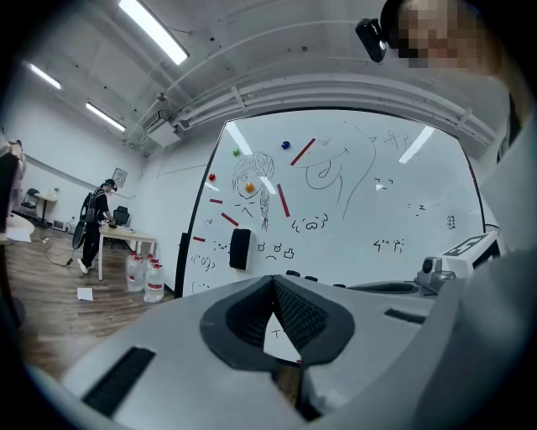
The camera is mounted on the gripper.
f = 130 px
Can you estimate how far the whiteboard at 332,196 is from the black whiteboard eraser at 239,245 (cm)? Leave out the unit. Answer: 28.6
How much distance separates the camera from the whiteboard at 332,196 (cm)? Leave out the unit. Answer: 32.0
